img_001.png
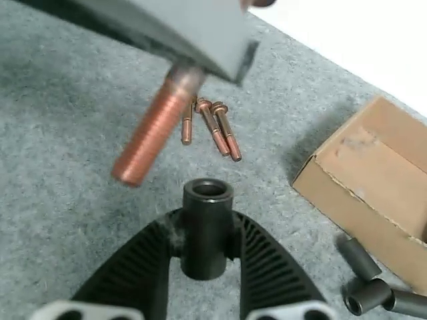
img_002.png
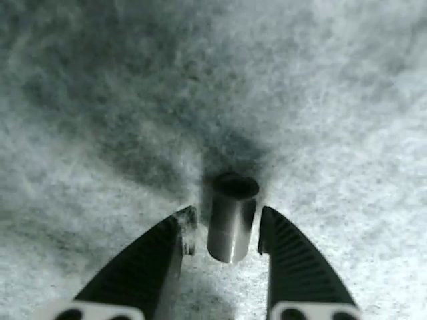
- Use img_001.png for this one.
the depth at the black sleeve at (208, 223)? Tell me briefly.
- The depth is 105 mm.
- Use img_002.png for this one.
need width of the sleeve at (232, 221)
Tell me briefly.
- Approximately 15 mm.
